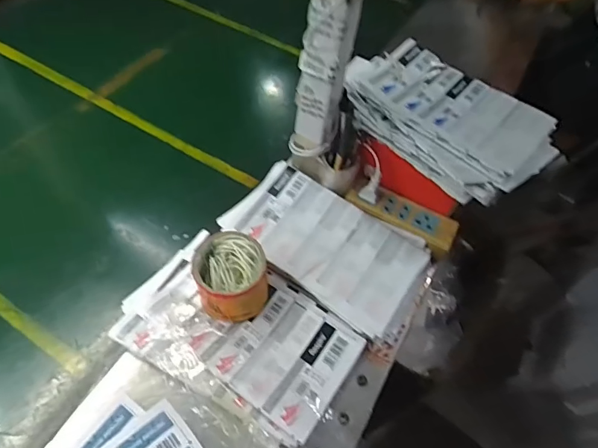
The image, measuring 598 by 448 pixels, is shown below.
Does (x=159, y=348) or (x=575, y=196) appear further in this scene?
(x=575, y=196)

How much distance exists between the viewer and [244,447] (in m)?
0.420

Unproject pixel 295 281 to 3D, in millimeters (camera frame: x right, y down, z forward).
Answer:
(-5, 71, 521)

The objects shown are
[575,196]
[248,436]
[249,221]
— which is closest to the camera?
[248,436]

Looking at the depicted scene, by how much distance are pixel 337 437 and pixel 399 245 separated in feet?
0.798

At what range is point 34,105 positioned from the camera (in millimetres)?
970

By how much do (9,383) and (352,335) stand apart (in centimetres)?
39.6

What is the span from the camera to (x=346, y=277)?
1.743 feet

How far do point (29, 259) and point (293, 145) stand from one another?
0.397 m

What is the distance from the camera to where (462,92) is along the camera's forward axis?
0.614 m

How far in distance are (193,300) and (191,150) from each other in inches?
11.83

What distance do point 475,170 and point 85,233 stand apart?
535mm

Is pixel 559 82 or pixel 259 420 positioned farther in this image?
pixel 559 82

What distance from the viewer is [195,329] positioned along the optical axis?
469 mm

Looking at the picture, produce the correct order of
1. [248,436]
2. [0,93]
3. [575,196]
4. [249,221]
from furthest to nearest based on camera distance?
[575,196]
[0,93]
[249,221]
[248,436]

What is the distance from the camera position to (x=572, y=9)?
0.977 meters

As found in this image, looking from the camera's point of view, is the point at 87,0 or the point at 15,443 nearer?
the point at 15,443

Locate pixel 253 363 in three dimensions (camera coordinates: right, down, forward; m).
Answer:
(-0.051, 0.156, 0.468)

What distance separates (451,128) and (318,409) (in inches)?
15.28

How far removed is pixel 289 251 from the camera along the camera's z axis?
1.771ft

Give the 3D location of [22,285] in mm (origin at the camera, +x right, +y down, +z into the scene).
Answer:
(-363, 81, 533)

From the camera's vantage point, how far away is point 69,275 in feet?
1.810

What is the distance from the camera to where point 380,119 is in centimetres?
57.4
